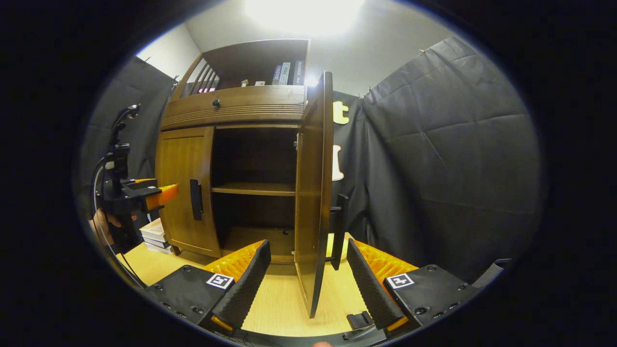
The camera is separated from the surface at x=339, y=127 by 1.183 m.
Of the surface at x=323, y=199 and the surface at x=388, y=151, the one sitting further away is the surface at x=388, y=151.
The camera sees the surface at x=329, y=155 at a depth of 0.162 m.
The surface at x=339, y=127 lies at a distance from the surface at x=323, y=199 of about 1.149 m.
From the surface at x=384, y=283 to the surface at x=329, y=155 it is 0.142 m.
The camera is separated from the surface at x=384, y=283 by 0.064 m.
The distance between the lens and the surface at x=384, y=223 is 0.881 m.
